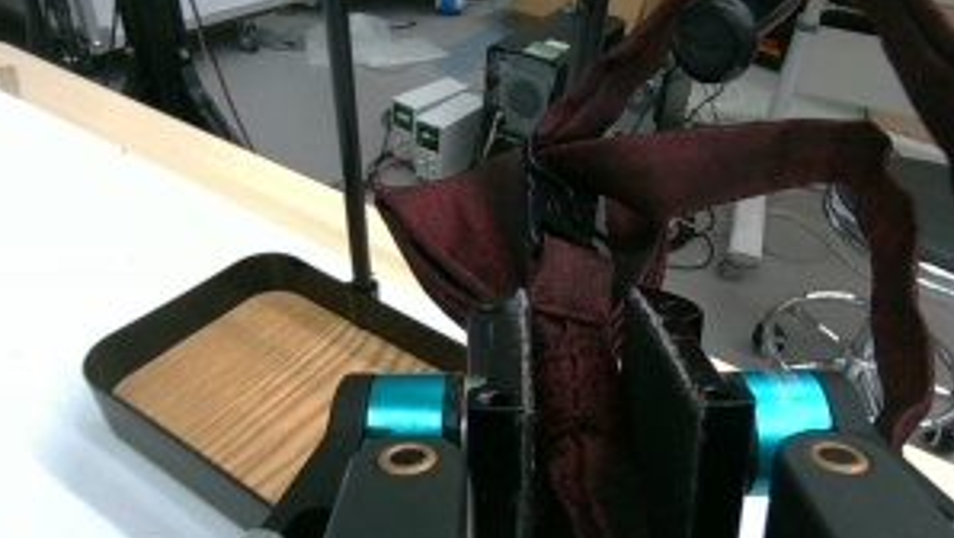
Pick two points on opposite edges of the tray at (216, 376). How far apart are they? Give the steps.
Actual span ≈ 10.2 cm
Edges: (147, 455), (360, 296)
Span in the image = sqrt((360 - 147)^2 + (455 - 296)^2) = 266 px
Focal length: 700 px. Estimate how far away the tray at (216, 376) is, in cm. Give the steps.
Distance from the camera = focal length * actual span / span in the image = 700 * 10.2 / 266 = 26.8 cm
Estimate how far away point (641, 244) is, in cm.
14.8
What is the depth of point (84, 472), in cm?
25.1
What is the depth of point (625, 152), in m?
0.14
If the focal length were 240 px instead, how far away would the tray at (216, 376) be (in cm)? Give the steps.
Distance from the camera = focal length * actual span / span in the image = 240 * 10.2 / 266 = 9.2 cm
